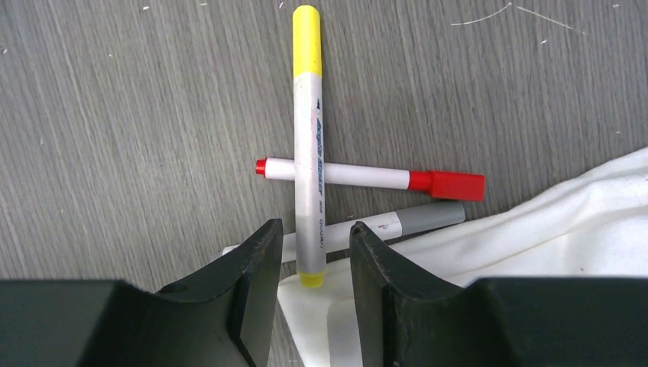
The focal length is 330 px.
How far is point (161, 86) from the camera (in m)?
0.156
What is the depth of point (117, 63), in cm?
15.5
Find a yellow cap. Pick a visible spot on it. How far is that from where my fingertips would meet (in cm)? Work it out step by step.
Where the fingertips would meet: at (313, 227), depth ≈ 14.9 cm
Yellow cap: at (306, 42), depth ≈ 14.3 cm
Forward = object depth - fingertip depth = 14.3 - 14.9 = -0.6 cm
Right of the fingertips ≈ -0.3 cm
Down from the fingertips ≈ -8.1 cm
Straight-line distance = sqrt(forward^2 + right^2 + down^2) = sqrt((-0.6)^2 + (-0.3)^2 + (-8.1)^2) = 8.1 cm
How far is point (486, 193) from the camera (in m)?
0.162
